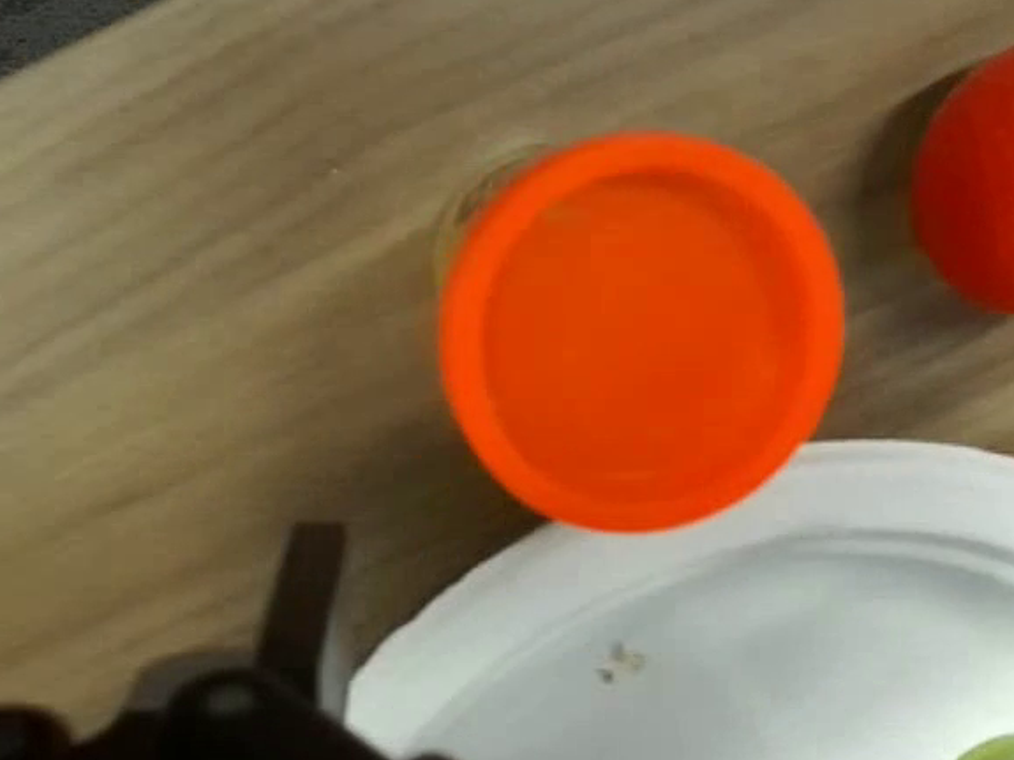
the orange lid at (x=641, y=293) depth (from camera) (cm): 16.1
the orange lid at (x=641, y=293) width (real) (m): 0.051
